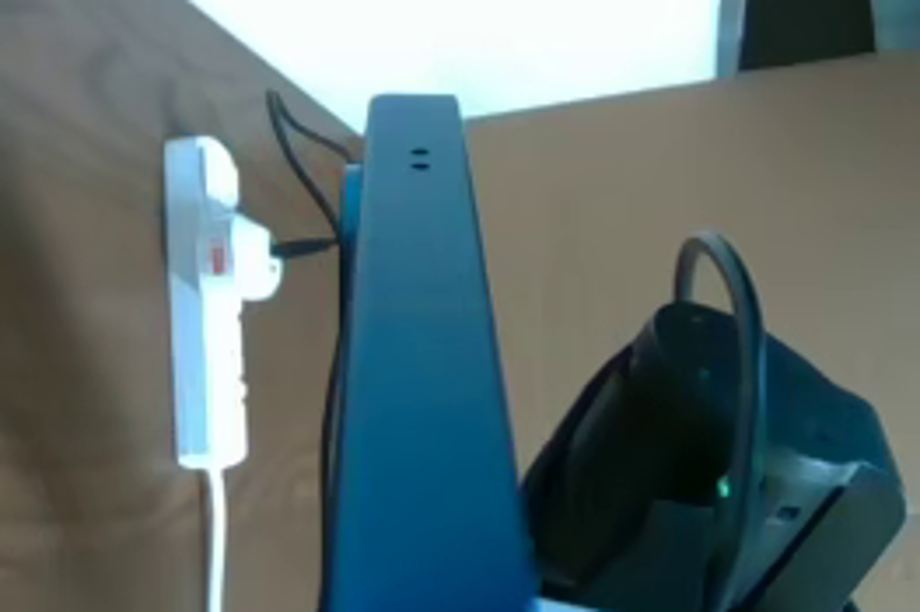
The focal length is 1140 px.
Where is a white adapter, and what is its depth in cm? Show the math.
Position in the image: (222, 267)
Edge pixels: (217, 143), (235, 464)
Apparent size = √((235 − 217)² + (464 − 143)²) = 322 px
Real size ≈ 20.5 cm
Depth = focal length × real size / apparent size = 1140 × 20.5 / 322 = 72.6 cm
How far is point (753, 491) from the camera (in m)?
0.244
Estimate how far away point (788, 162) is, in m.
1.003
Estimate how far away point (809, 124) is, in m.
1.001
